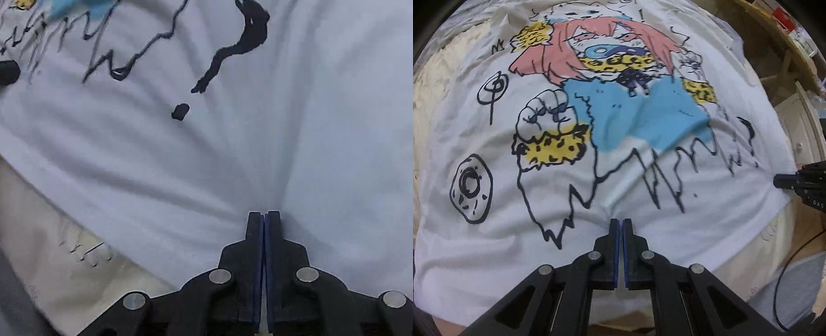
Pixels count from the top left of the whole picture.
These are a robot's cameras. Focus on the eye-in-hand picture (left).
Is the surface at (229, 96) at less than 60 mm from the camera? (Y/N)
N.

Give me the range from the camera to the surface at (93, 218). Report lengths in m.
About 0.162 m.

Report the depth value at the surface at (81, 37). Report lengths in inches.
About 7.2 in.

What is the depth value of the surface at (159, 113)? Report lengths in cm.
About 15.1 cm.

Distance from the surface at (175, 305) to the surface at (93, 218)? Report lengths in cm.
About 10.9 cm.

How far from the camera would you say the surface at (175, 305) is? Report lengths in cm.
About 7.2 cm.

